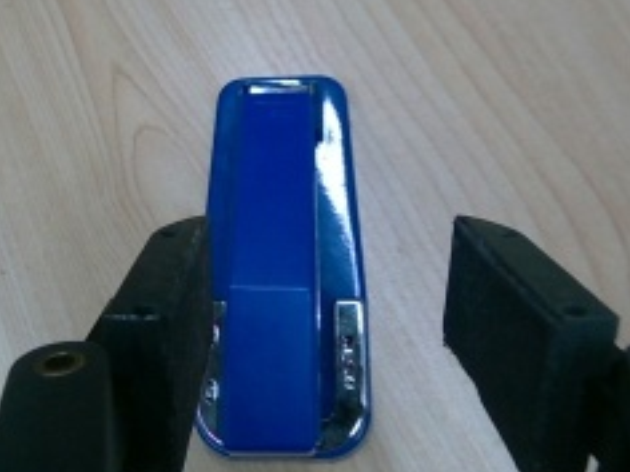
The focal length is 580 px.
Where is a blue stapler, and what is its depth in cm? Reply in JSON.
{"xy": [284, 396], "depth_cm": 17.0}
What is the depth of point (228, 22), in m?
0.240
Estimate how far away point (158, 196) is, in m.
0.219
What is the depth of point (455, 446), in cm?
18.7
